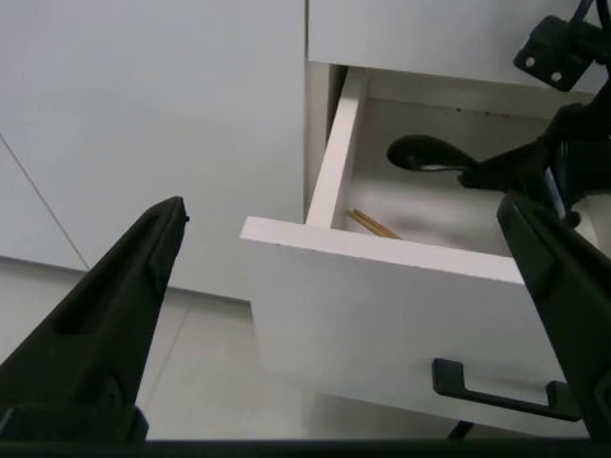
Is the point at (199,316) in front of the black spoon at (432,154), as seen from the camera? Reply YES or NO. NO
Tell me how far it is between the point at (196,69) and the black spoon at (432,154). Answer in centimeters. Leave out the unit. 22
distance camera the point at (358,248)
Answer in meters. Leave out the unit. 0.22
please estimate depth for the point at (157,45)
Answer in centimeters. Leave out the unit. 36
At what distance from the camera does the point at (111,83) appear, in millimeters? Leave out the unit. 393
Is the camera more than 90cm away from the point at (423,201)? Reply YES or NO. NO
